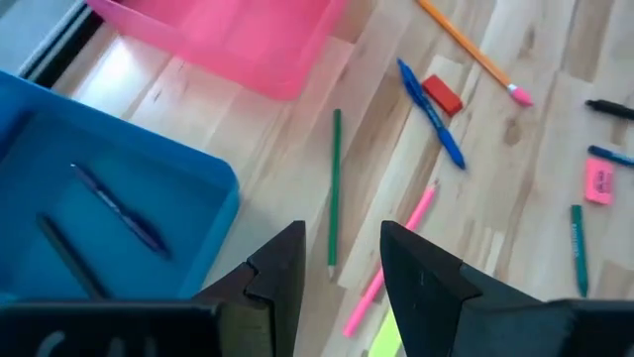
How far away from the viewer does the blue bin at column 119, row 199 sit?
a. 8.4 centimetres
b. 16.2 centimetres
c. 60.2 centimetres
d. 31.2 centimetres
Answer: d
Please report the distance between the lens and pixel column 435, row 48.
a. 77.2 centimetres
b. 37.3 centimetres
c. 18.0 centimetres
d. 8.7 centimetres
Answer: b
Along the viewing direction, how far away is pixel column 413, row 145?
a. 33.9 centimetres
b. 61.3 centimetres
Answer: a
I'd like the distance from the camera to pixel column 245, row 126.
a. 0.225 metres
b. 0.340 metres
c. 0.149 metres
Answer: b
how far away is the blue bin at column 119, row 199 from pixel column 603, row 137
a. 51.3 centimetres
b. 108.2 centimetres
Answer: a
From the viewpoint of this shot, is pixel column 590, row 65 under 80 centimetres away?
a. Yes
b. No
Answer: a
